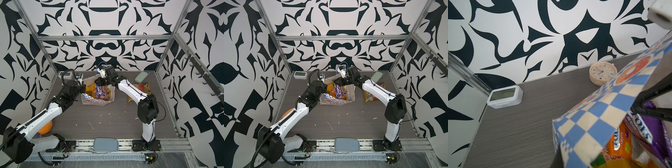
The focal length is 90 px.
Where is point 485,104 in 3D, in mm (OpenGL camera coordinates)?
(-409, -107, -565)

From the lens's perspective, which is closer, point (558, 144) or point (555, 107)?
point (558, 144)

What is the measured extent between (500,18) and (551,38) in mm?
199

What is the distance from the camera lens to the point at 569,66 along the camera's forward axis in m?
0.54

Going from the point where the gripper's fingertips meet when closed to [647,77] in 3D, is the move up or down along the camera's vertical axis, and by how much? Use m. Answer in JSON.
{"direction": "up", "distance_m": 0.052}

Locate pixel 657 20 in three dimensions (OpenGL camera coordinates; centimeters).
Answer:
(10.2, 6.2, -8.6)

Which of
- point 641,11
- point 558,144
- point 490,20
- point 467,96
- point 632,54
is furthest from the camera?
point 632,54

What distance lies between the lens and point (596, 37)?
45.2 centimetres

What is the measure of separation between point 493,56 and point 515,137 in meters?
0.34

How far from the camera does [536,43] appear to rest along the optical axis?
1.442 feet

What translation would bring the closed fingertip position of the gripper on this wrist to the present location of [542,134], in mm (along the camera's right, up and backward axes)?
(-68, -121, -255)

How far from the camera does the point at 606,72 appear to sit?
1.388 feet

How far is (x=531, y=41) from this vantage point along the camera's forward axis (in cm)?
43.2

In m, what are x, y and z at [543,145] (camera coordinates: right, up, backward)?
(-0.055, -0.192, -0.328)

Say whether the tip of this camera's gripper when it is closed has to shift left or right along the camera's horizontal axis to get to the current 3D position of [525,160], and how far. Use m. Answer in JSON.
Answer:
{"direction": "left", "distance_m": 0.114}

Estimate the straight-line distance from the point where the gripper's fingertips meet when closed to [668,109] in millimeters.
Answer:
119

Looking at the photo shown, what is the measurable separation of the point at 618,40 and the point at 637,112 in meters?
0.49

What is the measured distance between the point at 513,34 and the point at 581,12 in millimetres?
296

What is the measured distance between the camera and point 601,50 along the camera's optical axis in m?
0.50

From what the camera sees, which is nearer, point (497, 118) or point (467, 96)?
point (497, 118)

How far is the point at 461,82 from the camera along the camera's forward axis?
0.47 m

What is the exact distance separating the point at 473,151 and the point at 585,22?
63.7 centimetres

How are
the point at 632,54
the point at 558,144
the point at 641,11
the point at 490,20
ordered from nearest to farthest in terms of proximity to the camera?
the point at 558,144 → the point at 490,20 → the point at 641,11 → the point at 632,54

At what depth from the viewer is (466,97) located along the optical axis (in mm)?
478

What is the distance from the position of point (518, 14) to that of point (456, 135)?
19.92 inches

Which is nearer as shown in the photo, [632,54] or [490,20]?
[490,20]

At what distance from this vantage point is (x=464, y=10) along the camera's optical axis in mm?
335
